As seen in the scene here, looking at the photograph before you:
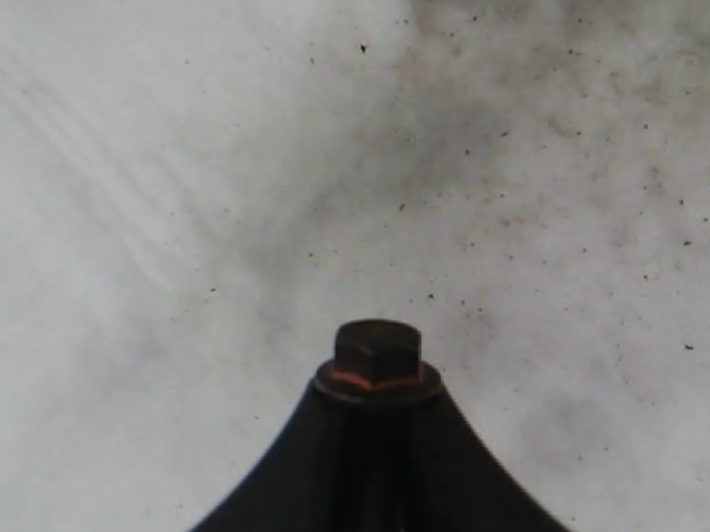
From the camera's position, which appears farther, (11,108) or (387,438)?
(11,108)

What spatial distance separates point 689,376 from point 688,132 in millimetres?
68

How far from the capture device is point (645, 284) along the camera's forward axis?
0.19 meters

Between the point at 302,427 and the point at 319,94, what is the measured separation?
0.403 ft

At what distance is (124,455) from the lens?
0.20 m

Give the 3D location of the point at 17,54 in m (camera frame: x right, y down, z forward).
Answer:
(-0.099, -0.062, 0.200)

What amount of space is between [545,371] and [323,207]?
0.257ft

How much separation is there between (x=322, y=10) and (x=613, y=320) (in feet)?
0.40

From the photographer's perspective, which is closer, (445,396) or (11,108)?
(445,396)

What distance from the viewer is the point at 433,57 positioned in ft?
0.64

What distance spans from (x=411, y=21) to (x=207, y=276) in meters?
0.09

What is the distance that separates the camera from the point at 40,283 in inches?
7.97

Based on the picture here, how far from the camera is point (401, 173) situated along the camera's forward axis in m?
0.20

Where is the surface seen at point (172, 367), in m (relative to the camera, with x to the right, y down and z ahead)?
(-0.053, 0.029, 0.201)

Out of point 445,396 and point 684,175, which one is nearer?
point 445,396

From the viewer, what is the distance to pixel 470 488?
0.08 m

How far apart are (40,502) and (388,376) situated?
0.15 meters

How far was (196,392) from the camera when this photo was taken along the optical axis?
20.1cm

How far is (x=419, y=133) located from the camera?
19.5cm

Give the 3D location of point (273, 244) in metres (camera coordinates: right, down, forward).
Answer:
(-0.023, -0.006, 0.198)

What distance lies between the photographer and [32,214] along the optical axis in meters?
0.20
